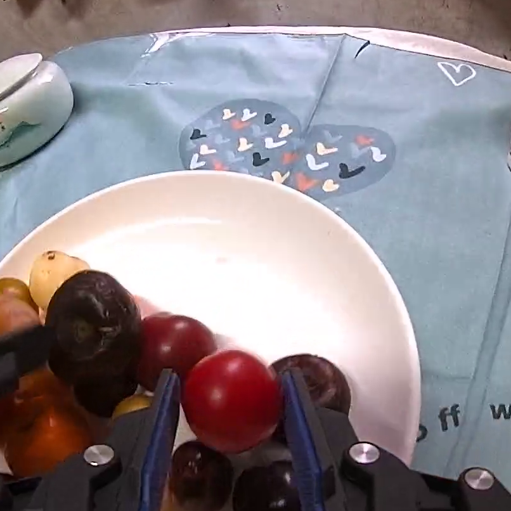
### Compared with the red tomato at x=231, y=393, does the red round fruit at x=174, y=342 need the focus ring turned more toward minimum focus?
no

### If a sonar at the camera pinged, whose echo would come back last, the red round fruit at x=174, y=342 or the red tomato at x=231, y=393?
the red round fruit

